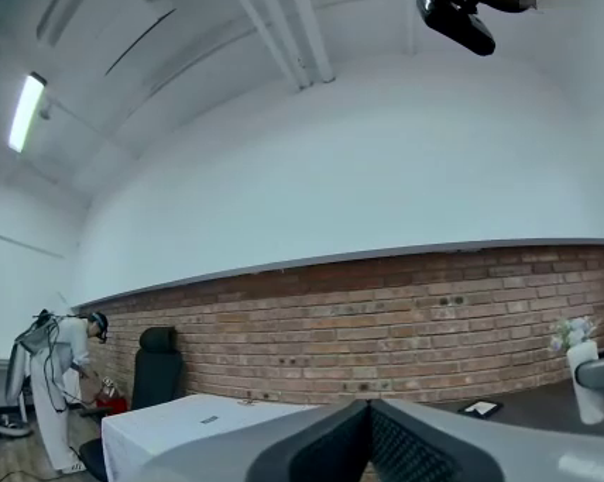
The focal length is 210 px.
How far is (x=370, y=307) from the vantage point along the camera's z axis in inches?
33.46

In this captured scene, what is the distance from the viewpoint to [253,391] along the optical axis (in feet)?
3.03

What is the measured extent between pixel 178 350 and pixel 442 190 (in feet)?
5.64

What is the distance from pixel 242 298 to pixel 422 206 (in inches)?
39.47

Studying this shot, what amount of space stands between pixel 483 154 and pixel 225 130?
170.0 cm

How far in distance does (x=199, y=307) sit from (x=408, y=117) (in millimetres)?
1596

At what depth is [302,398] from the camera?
0.81m

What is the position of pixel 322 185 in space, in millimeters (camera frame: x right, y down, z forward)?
(91, -267, 1032)

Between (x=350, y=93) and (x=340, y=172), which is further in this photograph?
(x=350, y=93)

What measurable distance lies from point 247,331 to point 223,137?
137.9cm

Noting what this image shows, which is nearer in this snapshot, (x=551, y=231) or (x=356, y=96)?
(x=551, y=231)

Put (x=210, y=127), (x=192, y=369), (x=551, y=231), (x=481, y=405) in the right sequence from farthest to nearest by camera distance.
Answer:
(x=210, y=127)
(x=192, y=369)
(x=551, y=231)
(x=481, y=405)

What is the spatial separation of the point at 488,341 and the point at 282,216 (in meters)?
1.09

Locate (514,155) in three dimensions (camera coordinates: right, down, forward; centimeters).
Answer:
(94.5, -47.7, 69.2)

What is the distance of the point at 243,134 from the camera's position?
1496 millimetres

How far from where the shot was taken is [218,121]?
176.2cm

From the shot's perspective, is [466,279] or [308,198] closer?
[466,279]

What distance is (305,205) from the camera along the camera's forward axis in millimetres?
1028

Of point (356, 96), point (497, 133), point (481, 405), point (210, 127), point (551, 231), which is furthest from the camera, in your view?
point (210, 127)

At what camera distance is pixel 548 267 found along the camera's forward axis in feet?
1.84

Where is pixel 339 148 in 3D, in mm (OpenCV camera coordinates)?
(174, -480, 1084)

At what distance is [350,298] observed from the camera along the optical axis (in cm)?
90.4

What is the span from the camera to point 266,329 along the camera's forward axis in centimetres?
102.2
